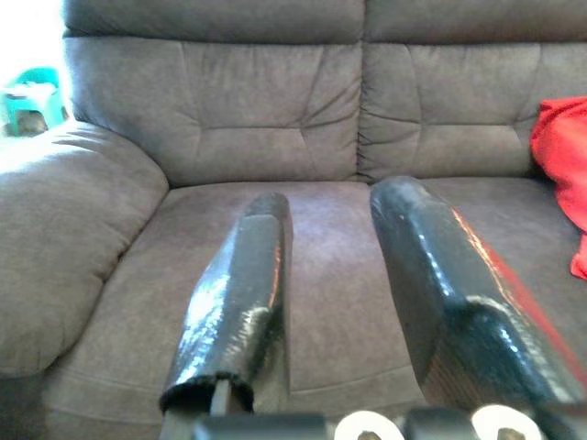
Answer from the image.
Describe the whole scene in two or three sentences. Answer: A padded grey-brown sofa fills most of the view, with something soft and red at its right side. A small turquoise chair stands in a bright area in the background at the upper left. Two dark, shiny gripper fingers reach in from the bottom of the picture.
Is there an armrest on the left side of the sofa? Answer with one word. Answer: Yes
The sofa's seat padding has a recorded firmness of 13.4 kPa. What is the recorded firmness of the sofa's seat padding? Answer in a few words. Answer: 13.4 kPa
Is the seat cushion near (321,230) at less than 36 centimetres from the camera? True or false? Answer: False.
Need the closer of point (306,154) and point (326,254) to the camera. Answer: point (326,254)
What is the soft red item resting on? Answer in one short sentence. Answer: The soft red item is resting on the sofa.
